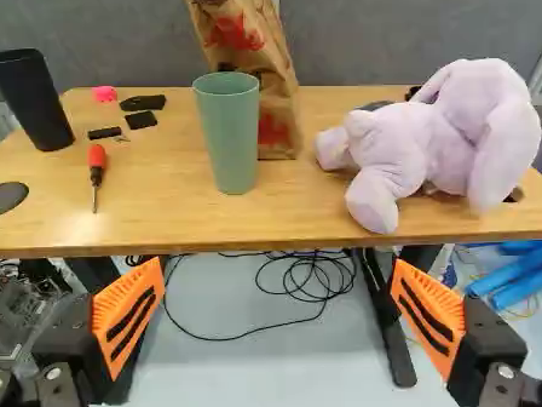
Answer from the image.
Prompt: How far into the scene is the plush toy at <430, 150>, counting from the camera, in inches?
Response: 16.1 in

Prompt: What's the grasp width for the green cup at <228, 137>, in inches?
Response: 3.0 in

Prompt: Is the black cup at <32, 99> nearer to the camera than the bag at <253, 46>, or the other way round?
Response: the bag

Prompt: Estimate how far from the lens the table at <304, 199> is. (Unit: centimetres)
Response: 45.3 cm

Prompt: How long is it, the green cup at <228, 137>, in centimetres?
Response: 17.6 cm

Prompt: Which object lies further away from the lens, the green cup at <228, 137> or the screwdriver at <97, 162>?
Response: the screwdriver

